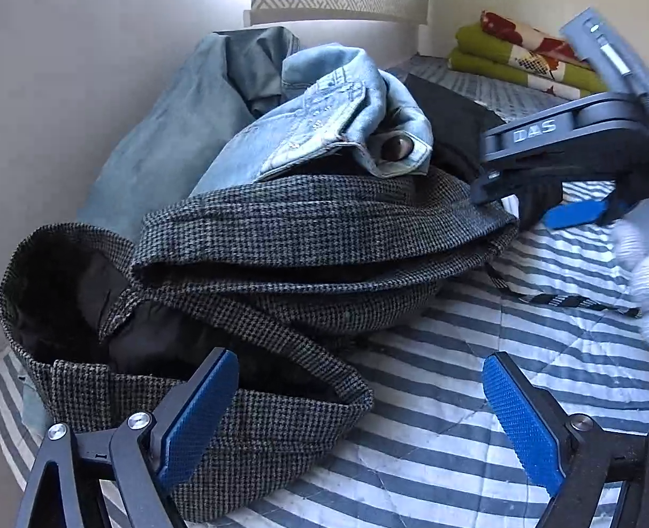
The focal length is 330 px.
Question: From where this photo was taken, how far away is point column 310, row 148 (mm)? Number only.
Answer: 170

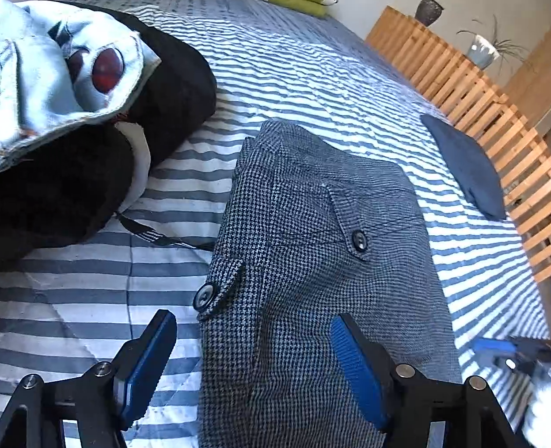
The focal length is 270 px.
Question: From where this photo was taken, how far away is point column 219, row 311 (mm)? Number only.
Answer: 135

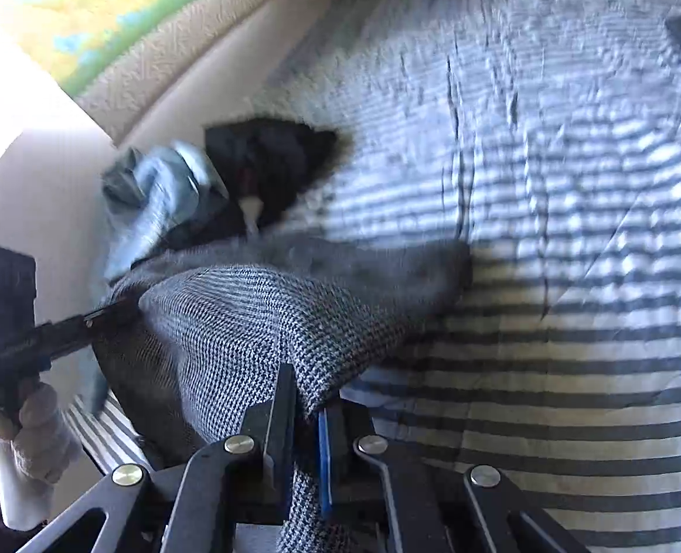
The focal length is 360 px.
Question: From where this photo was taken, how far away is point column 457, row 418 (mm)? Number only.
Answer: 225

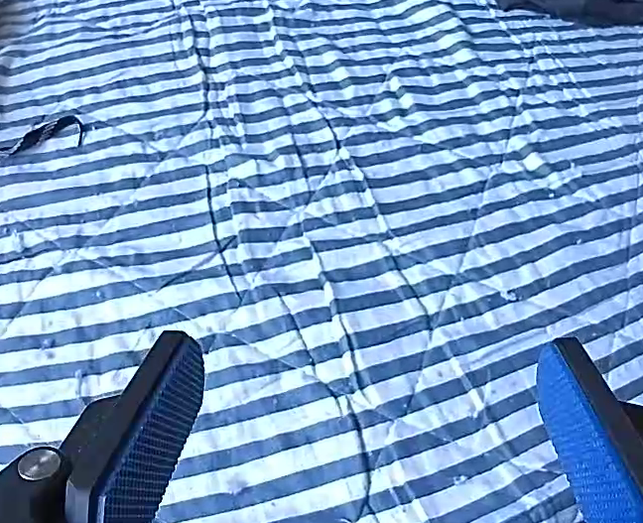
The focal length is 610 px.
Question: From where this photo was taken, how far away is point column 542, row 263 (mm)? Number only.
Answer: 364

